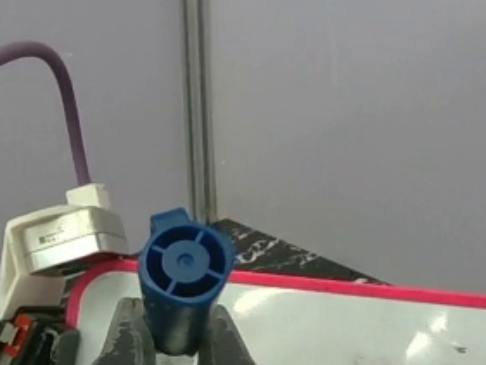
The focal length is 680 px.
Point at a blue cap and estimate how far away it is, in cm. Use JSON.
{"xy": [185, 263], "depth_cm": 10.0}
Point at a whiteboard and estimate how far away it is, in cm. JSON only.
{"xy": [377, 358], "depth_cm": 30.1}
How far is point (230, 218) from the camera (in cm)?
102.9
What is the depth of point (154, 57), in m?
0.916
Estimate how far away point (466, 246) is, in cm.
73.3
